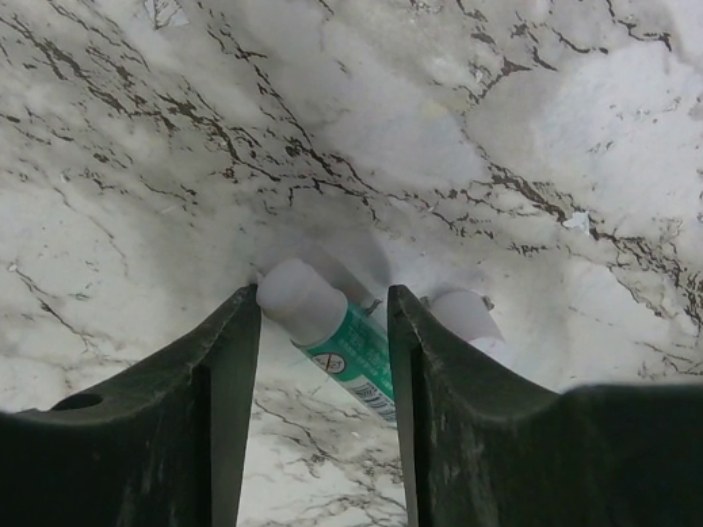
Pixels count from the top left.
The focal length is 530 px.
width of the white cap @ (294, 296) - 1.6 centimeters
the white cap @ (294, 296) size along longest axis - 2.3 centimeters
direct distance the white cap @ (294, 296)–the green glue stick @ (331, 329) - 1.3 centimeters
